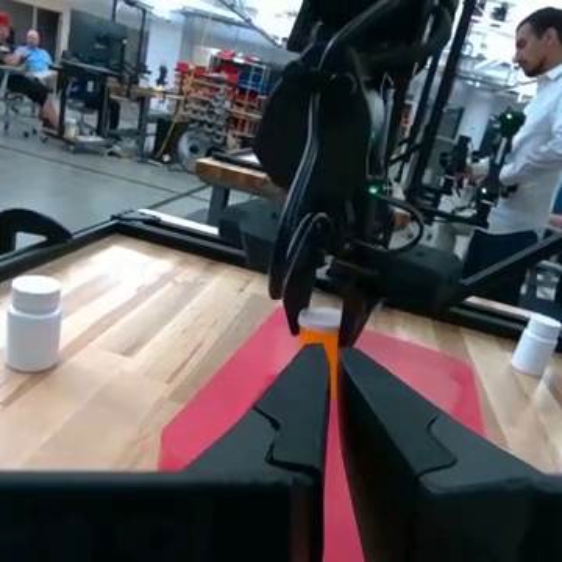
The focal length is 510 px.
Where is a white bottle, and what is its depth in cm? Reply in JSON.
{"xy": [35, 289], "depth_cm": 39.2}
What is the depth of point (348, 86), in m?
0.252
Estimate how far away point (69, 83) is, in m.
4.472
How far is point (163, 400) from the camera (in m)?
0.413
